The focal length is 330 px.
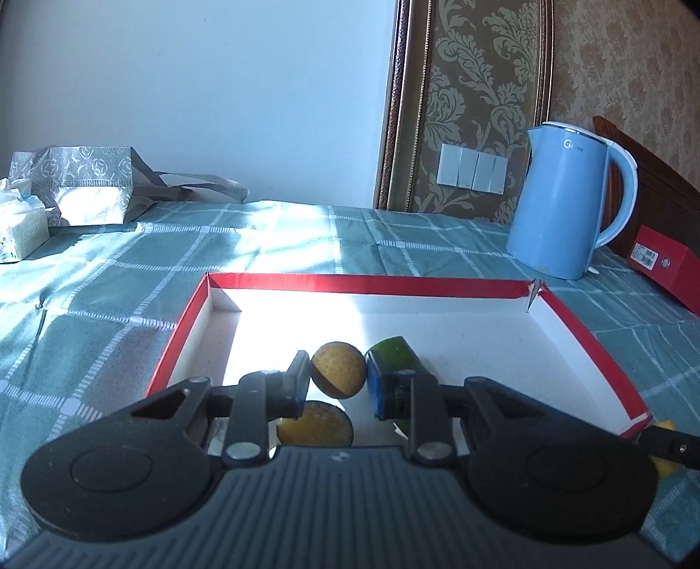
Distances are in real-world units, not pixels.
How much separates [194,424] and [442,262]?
0.378 m

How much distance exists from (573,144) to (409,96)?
0.334 metres

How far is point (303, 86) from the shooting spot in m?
0.588

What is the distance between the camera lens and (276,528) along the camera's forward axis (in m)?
0.040

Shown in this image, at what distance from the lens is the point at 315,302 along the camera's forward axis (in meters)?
0.265

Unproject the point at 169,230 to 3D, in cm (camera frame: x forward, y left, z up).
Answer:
(40.3, 23.3, 6.5)

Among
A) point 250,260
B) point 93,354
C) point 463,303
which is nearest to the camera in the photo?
point 93,354

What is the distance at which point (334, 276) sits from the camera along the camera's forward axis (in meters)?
0.266

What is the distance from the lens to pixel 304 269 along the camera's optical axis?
13.82 inches

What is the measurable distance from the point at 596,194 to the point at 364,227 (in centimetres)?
37.5

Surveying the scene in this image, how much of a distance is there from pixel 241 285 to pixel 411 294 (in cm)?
14.3

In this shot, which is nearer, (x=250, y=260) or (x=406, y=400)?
(x=406, y=400)

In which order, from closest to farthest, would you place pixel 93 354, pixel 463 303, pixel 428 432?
pixel 428 432 → pixel 93 354 → pixel 463 303

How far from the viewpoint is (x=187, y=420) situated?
6.8 cm

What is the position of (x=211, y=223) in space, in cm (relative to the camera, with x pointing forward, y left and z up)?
(44.8, 18.8, 8.1)

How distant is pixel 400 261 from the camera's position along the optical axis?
1.288 feet

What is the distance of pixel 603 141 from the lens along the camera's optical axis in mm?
333

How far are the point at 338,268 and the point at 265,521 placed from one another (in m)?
0.322

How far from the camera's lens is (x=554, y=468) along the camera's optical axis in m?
0.046

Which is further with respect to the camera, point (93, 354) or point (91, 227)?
point (91, 227)

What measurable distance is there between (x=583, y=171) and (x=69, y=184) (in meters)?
0.781

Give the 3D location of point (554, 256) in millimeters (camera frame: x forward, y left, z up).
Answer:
(410, -322, 32)

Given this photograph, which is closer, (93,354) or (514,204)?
(93,354)
